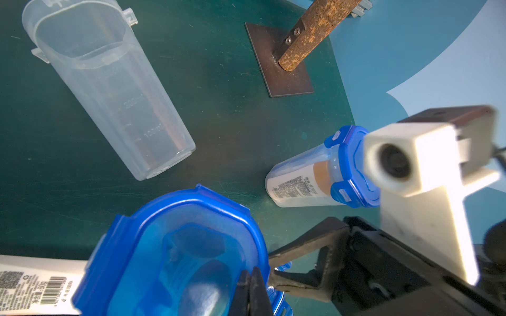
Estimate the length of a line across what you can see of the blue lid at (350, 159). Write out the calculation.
Real size ≈ 8.0 cm
Opposite edges: (346, 126), (357, 207)
Size in the image = √((357 − 346)² + (207 − 126)²) = 82 px
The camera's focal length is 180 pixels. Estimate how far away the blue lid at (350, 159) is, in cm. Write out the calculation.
Depth = focal length × real size / size in the image = 180 × 8.0 / 82 = 17.6 cm
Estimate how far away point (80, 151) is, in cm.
17.6
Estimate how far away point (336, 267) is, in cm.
13.3
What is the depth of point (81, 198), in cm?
17.1
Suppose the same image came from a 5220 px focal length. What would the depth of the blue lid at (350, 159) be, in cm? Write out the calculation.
Depth = focal length × real size / size in the image = 5220 × 8.0 / 82 = 509.3 cm
